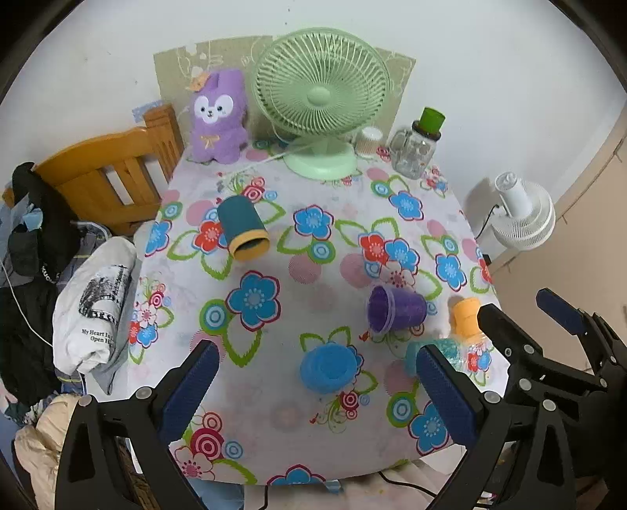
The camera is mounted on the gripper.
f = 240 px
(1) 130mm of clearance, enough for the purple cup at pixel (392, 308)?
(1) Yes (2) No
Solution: 1
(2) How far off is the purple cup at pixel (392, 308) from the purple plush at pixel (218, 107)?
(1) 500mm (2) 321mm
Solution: 1
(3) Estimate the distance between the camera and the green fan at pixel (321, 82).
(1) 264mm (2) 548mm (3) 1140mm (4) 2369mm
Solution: 1
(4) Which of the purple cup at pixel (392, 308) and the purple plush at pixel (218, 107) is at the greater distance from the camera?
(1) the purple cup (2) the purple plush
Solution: 2
